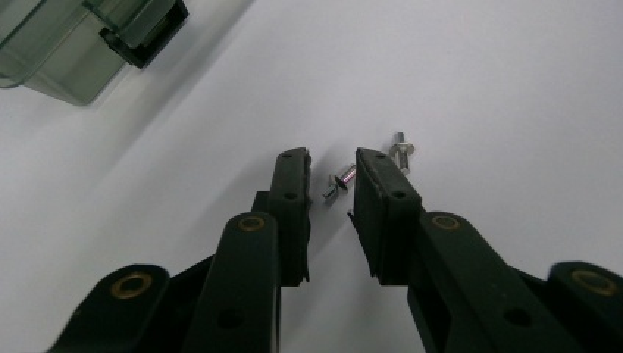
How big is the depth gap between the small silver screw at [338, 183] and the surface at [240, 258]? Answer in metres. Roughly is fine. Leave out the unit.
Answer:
0.06
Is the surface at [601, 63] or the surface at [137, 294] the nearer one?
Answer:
surface at [137, 294]
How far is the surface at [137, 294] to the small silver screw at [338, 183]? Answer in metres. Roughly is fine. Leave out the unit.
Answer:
0.08
